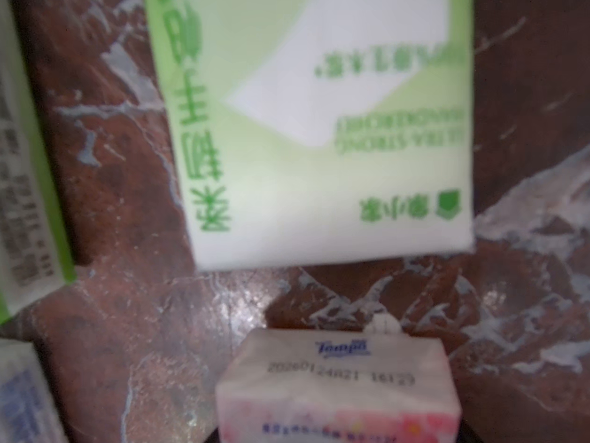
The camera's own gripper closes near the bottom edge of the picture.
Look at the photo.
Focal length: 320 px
Operator: what correction lines the end effector up with the packet @ (340, 429)? horizontal and vertical
In m, please.
Robot: 0.001 m to the left / 0.027 m up.
